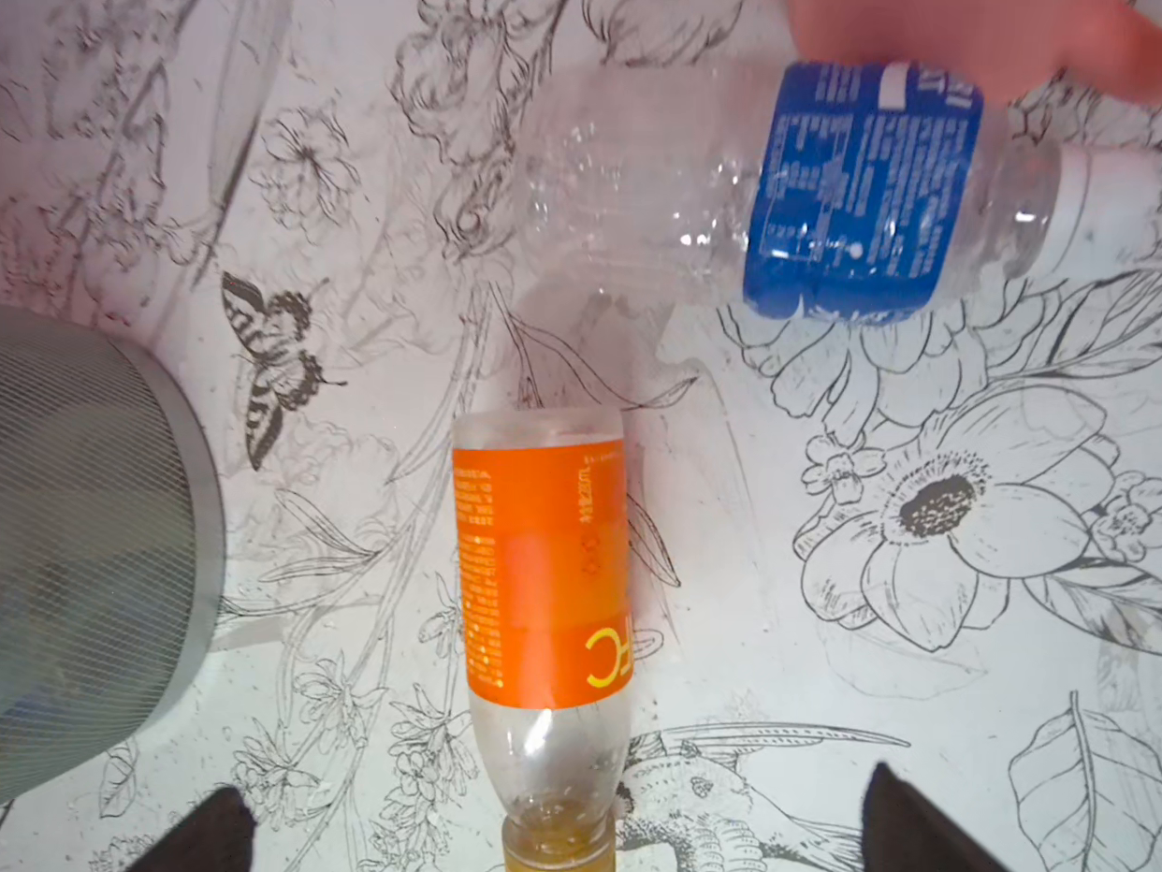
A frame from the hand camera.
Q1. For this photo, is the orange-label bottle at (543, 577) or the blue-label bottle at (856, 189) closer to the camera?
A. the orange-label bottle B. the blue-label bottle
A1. B. the blue-label bottle

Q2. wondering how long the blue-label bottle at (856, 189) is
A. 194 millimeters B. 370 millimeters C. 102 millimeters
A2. A. 194 millimeters

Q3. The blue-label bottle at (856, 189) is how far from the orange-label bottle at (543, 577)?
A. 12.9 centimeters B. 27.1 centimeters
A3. A. 12.9 centimeters

